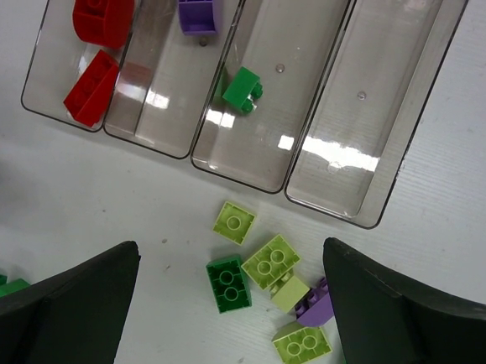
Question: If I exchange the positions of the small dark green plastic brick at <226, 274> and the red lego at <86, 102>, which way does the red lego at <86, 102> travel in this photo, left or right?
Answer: right

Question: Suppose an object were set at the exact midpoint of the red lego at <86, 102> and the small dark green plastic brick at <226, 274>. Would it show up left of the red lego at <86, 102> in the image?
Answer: no

